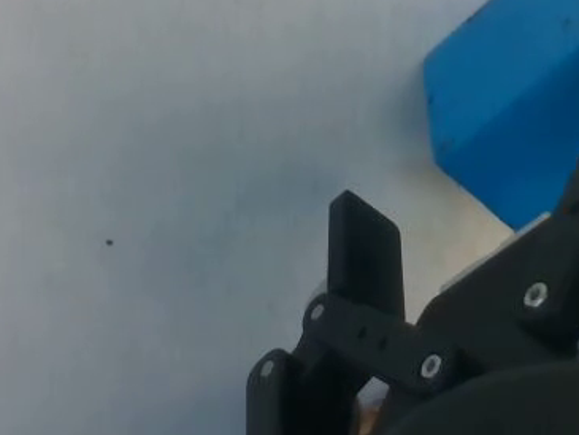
**Point to the blue cube.**
[524, 76]

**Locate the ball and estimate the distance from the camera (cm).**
not in the image

